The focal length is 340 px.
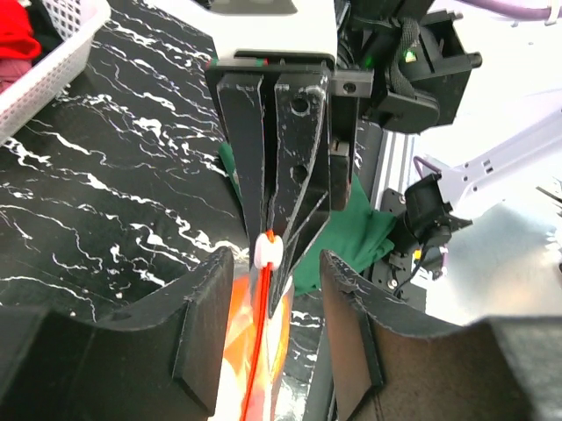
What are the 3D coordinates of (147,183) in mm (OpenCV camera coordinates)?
(-187, -41, 471)

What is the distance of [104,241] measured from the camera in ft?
1.37

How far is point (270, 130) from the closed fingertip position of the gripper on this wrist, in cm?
6.3

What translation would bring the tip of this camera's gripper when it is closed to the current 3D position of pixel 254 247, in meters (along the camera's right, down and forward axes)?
(-0.013, -0.002, 0.029)

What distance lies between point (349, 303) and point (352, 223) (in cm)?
46.3

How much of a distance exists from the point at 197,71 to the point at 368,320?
2.026 ft

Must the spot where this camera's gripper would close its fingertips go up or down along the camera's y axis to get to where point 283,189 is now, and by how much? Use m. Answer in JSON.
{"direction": "up", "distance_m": 0.031}

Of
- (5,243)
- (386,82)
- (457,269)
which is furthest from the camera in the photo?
(457,269)

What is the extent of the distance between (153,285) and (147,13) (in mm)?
510

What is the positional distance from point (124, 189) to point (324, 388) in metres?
0.37

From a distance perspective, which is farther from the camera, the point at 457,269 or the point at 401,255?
the point at 457,269

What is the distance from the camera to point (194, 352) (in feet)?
0.28

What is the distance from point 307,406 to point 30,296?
13.40 inches

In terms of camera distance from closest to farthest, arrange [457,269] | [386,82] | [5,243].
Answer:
1. [386,82]
2. [5,243]
3. [457,269]

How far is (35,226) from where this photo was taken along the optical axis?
0.40m

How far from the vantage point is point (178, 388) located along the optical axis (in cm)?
7.4

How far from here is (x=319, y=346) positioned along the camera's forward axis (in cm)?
45.6

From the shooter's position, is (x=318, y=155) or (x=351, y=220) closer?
(x=318, y=155)

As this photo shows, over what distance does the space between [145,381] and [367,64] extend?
0.779ft

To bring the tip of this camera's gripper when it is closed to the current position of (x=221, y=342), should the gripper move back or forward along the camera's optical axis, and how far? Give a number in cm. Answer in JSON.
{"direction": "back", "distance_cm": 2.3}

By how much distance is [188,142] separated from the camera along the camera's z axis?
527mm

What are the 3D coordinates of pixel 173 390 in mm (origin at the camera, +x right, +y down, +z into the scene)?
(-23, 37, 71)

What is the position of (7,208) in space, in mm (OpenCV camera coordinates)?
(-320, -6, 394)

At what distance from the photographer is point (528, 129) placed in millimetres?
375

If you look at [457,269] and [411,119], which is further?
[457,269]

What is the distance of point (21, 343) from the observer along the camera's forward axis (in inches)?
1.33

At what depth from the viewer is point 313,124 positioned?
0.15m
